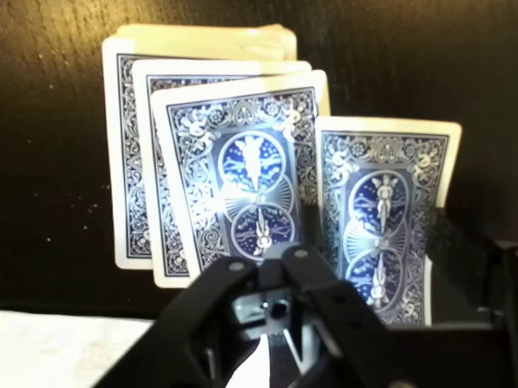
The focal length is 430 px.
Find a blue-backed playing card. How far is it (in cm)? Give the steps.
Position in the image: (236, 124)
Edges: (236, 81), (270, 245)
Size in the image = sqrt((270 - 236)^2 + (245 - 81)^2) = 167 px
Actual size: about 6.5 cm
Distance from the camera = focal length * actual size / size in the image = 430 * 6.5 / 167 = 16.7 cm
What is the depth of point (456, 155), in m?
0.163
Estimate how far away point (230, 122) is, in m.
0.159
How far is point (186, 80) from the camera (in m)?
0.158
